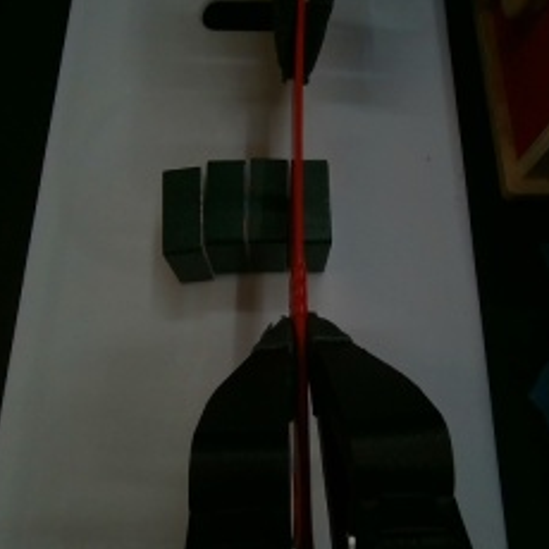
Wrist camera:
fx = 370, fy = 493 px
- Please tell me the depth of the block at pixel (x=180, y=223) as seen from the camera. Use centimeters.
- 19.3 cm
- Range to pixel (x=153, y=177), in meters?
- 0.243 m
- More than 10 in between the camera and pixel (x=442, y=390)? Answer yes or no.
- no
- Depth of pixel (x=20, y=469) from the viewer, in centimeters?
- 20.0 cm
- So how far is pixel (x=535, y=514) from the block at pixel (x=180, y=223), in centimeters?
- 22.1 cm
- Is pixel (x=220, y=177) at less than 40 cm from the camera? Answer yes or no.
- yes
